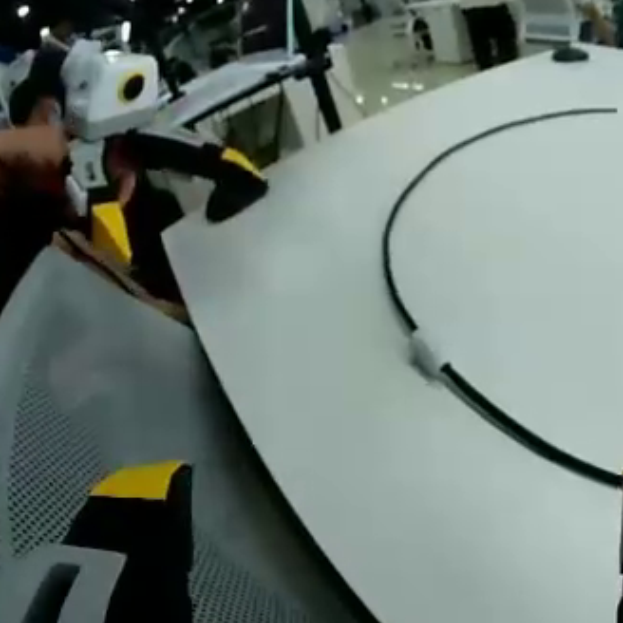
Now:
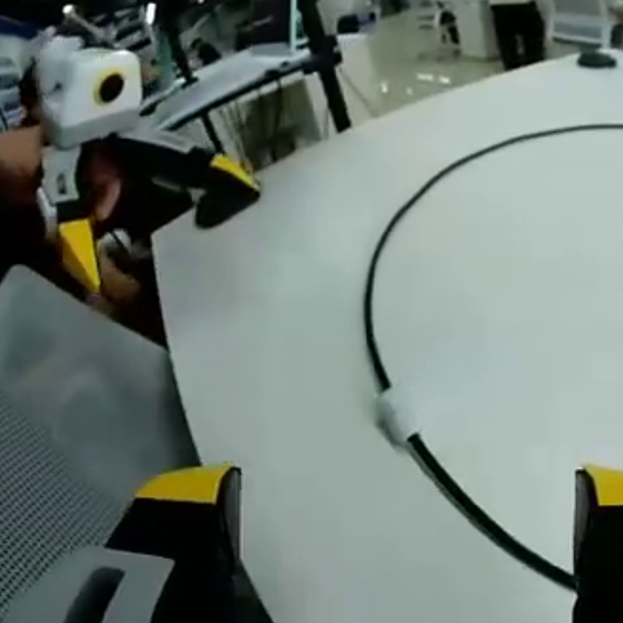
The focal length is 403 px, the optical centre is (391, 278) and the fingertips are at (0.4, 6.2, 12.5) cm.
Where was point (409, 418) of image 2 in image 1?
[439, 353]
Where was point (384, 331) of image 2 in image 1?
[405, 285]
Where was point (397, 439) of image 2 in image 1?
[431, 371]
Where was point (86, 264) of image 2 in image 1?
[119, 242]
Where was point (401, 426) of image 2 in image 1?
[434, 359]
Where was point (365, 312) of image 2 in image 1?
[385, 273]
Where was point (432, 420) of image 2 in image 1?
[458, 355]
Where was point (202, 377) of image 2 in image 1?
[232, 347]
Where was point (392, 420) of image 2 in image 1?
[425, 356]
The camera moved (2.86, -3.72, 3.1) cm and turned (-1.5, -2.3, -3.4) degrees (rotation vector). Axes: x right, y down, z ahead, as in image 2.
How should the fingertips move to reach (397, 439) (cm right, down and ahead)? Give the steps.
In image 1: (431, 371)
Lens distortion: too large to triangulate
Depth: about 22.0 cm
Right of the camera: about 0.3 cm
Down from the camera: about 9.3 cm
From the fingertips = (right, down, depth) - fingertips = (0.3, 9.3, 22.0) - (0.4, 6.2, 12.5) = (-0.1, 3.1, 9.5) cm
If I closed now, would that point be between the fingertips? no
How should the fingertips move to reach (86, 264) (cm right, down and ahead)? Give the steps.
In image 1: (119, 242)
Lens distortion: too large to triangulate
Depth: about 22.6 cm
Right of the camera: about -21.8 cm
Down from the camera: about -1.0 cm
From the fingertips = (right, down, depth) - fingertips = (-21.8, -1.0, 22.6) - (0.4, 6.2, 12.5) = (-22.2, -7.2, 10.1) cm
If I closed now, would that point be between the fingertips? no
